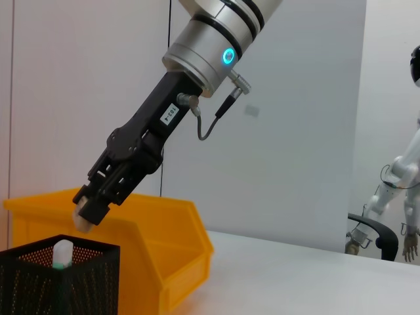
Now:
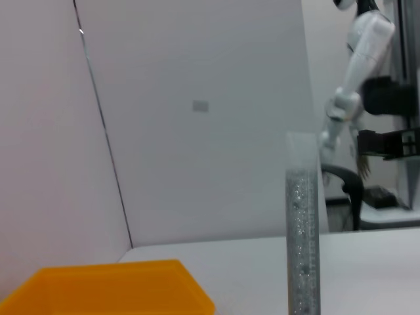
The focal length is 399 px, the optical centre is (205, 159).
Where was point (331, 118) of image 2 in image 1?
[384, 183]
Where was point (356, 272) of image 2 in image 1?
[356, 281]
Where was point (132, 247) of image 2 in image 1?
hidden
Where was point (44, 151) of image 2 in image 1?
[112, 107]
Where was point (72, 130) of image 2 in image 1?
[138, 102]
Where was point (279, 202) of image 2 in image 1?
[302, 215]
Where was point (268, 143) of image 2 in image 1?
[304, 156]
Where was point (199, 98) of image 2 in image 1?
[252, 104]
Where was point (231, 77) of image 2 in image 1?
[284, 91]
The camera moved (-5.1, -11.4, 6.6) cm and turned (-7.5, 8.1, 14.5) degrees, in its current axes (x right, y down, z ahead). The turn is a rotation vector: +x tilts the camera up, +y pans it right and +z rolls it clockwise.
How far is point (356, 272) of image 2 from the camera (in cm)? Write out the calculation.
Same point in image 1: (356, 281)
Lens distortion: small
Without the rotation = (356, 281) rotated by (7.5, -8.1, -14.5) degrees = (309, 191)
Disparity in y = 191 - 272 = -81 px
Pixels from centre = 191 - 159 = 32 px
Depth = (focal length * move down - pixels from centre * move ahead) / disparity = (399 * (-11.4) - 32 * 6.6) / (-81) = (-4548.6 - 211.2) / (-81) = -4759.8 / (-81) = 58.8 cm
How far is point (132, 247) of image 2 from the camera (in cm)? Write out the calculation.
Same point in image 1: hidden, so can't triangulate
Estimated depth ≈ 83.8 cm
